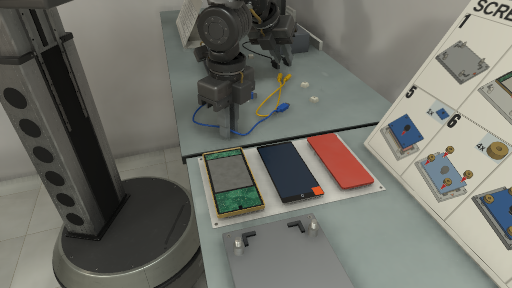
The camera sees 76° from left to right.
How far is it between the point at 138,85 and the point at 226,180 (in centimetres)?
138.1

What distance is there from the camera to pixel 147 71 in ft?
5.620

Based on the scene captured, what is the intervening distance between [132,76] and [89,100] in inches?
27.91

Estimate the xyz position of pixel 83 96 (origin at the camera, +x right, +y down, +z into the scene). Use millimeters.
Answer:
(-531, -146, 1007)

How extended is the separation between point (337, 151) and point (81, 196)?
84.0 cm

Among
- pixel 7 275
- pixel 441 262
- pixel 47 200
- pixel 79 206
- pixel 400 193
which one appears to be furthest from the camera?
pixel 47 200

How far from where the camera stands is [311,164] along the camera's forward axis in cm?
59.0

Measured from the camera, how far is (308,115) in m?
0.736

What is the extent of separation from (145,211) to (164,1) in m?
0.987

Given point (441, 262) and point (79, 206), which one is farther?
point (79, 206)

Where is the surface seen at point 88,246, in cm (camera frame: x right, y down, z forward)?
(-57.2, 35.0, 111.7)

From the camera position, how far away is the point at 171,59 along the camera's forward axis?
1036 millimetres

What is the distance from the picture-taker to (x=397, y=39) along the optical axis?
31.54 inches

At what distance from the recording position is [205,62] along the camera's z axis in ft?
3.172

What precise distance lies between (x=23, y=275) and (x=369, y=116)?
57.12 inches

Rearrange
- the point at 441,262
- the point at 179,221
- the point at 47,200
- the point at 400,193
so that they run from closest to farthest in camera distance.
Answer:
the point at 441,262 → the point at 400,193 → the point at 179,221 → the point at 47,200

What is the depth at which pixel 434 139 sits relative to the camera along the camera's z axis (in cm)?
51.1

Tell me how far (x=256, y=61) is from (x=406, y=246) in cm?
71.7

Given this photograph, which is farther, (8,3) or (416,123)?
(8,3)

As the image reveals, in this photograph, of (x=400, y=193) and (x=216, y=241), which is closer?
(x=216, y=241)

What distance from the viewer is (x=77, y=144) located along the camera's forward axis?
99.7cm

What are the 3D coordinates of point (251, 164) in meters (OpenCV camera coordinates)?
(-0.008, 0.037, 0.593)

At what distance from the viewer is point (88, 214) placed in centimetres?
107.8
